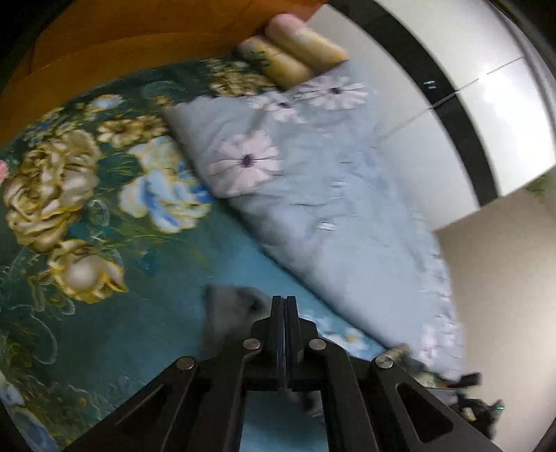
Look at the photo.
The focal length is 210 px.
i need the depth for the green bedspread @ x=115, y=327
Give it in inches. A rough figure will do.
Approximately 8 in.

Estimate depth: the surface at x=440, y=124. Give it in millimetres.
Approximately 952 mm.

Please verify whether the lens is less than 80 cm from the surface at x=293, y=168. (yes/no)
Yes.

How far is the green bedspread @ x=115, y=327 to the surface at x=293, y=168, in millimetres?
Approximately 435 mm.

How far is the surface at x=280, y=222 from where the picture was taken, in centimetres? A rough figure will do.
Approximately 39 cm.

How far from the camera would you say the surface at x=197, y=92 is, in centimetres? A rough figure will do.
Approximately 45 cm.

